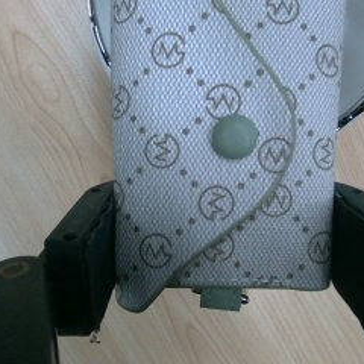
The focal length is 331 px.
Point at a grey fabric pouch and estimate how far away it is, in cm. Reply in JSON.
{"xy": [223, 137], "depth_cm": 7.7}
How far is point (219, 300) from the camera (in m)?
0.09
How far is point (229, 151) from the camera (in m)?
0.08
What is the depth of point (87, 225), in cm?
7.2
